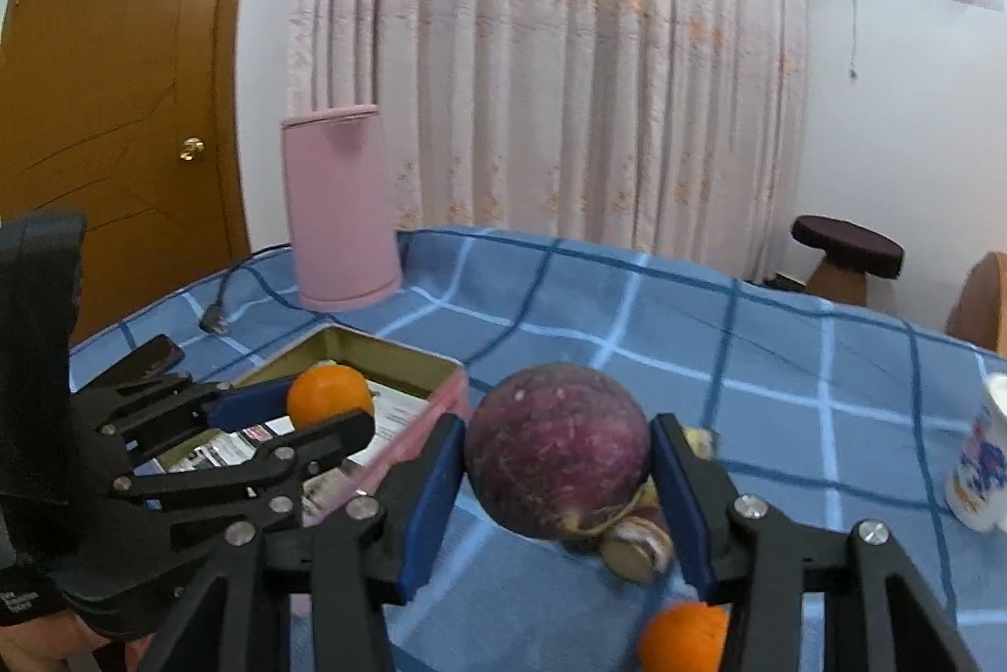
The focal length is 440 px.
How wide is the purple fruit from the gripper's point of view? -> Roughly 4.6cm
How far is the smaller orange at pixel (325, 391) from me, looking through this camera? -> Roughly 15.8cm
Range to the purple fruit? -> Roughly 9.4cm
